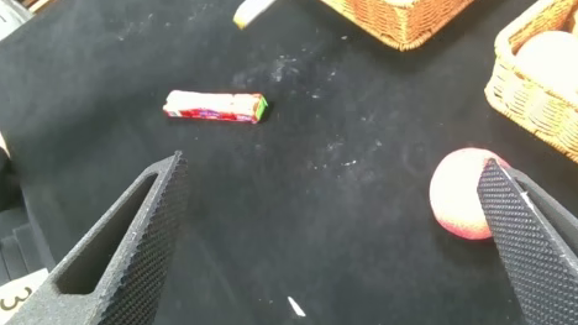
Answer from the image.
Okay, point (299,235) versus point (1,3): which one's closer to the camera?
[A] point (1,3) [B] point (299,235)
[B]
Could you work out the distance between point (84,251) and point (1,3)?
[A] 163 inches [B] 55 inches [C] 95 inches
[C]
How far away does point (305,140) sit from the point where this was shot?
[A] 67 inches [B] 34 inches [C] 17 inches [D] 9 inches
[C]
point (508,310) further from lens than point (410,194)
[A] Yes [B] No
[B]
